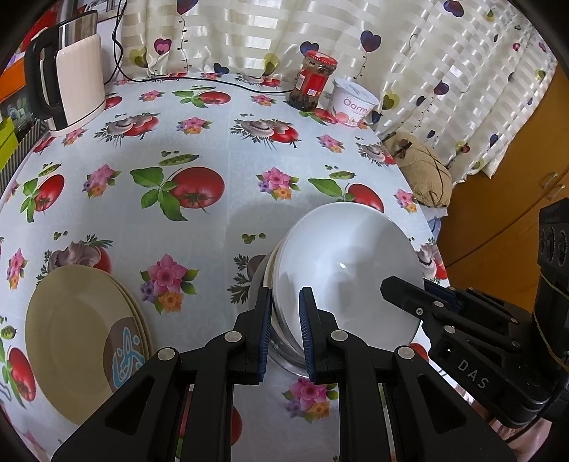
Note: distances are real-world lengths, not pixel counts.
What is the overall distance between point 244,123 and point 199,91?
160 mm

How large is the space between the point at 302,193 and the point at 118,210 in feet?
0.760

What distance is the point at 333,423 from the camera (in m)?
0.155

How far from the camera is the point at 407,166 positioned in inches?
21.94

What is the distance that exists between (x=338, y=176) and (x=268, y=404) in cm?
31.7

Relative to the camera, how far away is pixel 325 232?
0.158 meters

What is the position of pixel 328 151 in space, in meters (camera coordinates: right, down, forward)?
(0.080, -0.153, 0.356)

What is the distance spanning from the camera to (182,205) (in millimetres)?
225

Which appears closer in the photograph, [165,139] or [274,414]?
[274,414]

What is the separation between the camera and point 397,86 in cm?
46.7

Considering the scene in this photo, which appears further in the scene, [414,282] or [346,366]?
[414,282]

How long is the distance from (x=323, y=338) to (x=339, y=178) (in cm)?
28.8

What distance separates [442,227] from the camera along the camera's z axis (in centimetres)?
85.6

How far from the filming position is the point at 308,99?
387 mm

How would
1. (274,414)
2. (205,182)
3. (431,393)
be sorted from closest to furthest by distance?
(431,393) → (274,414) → (205,182)

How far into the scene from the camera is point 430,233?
0.321m

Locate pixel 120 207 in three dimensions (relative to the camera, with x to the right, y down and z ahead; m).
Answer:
(-0.186, -0.036, 0.199)

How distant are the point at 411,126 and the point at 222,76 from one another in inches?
25.67

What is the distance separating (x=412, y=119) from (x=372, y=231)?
0.716m

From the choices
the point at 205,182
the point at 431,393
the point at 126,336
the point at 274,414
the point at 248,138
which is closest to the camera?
the point at 431,393

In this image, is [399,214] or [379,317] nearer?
[379,317]

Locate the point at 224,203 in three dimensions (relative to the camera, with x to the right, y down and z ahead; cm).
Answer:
(-6.6, -4.0, 24.2)

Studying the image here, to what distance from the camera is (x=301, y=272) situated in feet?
0.505
